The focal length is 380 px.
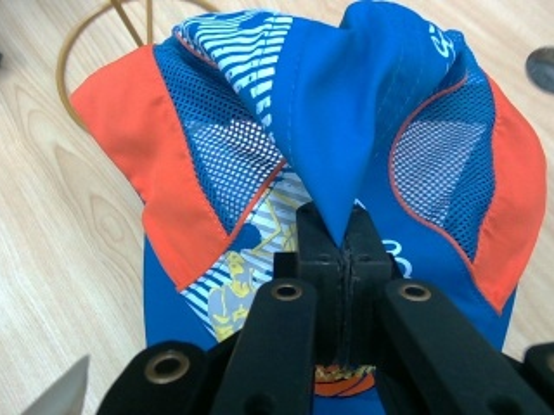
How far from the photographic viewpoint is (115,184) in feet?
1.014

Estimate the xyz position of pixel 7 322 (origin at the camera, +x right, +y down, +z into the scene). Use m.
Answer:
(-0.197, 0.084, 0.285)

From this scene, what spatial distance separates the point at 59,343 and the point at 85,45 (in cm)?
25.5

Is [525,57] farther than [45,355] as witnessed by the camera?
Yes

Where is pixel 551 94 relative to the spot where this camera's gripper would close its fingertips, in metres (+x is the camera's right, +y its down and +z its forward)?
(0.225, -0.105, 0.201)

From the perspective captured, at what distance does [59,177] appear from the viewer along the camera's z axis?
313 millimetres

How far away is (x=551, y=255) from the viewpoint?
0.276 metres

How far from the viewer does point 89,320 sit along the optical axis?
282mm

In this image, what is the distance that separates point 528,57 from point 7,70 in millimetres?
466

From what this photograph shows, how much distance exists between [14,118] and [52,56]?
0.066 m

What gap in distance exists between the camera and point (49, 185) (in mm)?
312

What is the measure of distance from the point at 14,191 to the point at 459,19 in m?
0.414

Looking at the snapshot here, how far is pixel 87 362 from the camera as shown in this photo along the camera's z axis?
0.899 feet

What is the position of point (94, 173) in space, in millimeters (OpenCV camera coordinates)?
(-148, -27, 313)

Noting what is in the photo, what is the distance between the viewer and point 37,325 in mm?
283

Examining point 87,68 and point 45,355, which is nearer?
point 45,355

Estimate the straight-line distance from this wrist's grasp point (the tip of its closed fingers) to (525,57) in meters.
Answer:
0.330

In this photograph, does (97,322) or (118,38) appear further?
(118,38)

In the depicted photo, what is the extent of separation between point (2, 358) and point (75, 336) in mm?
52

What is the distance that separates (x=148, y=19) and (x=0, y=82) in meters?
0.139

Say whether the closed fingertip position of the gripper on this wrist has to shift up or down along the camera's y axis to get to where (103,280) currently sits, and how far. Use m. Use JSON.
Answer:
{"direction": "down", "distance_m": 0.049}

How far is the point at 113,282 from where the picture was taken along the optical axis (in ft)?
0.945

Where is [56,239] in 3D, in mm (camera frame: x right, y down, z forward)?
(-170, 25, 300)

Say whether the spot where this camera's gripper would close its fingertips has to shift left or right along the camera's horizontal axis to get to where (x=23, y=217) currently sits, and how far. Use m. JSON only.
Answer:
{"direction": "left", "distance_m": 0.215}

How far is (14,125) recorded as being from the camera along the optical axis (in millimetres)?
329
